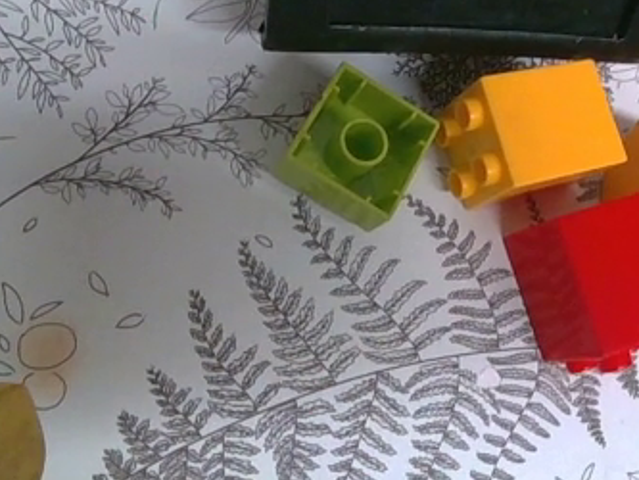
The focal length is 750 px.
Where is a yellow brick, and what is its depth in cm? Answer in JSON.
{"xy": [528, 133], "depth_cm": 20.3}
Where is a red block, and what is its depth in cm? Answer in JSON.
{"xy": [597, 277], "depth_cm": 19.8}
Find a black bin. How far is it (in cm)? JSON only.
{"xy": [448, 2], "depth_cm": 20.0}
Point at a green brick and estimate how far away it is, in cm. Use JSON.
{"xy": [361, 144], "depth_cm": 20.4}
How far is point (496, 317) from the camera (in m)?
0.219
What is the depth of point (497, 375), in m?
0.214
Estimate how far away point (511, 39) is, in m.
0.210
